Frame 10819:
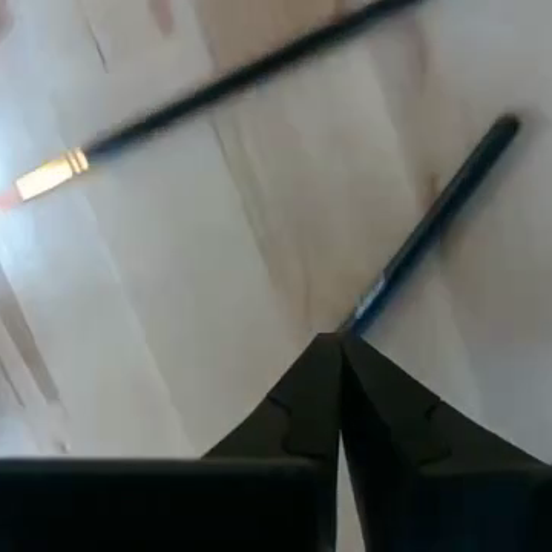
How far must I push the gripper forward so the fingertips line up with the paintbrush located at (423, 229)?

22 millimeters

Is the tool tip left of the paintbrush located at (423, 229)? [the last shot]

yes

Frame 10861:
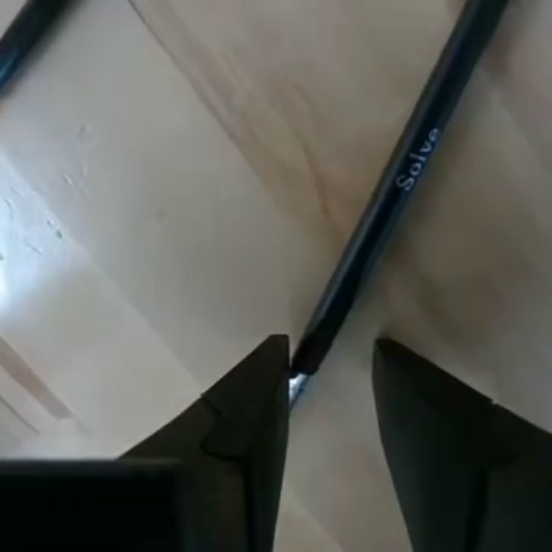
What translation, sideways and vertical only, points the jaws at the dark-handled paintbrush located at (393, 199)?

8 millimeters right / 38 millimeters up

